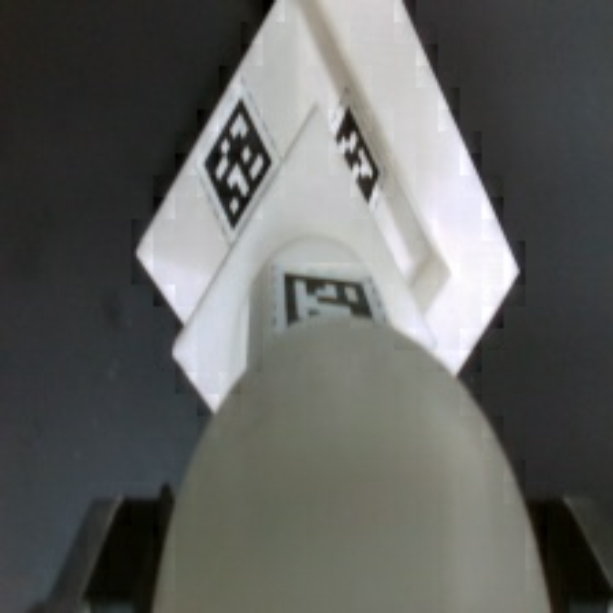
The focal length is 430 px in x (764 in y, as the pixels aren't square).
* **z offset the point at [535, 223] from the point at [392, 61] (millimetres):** 49
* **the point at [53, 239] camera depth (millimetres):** 175
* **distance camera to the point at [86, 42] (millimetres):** 165
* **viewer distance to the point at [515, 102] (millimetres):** 188
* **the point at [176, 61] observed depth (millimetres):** 170
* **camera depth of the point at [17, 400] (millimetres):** 184
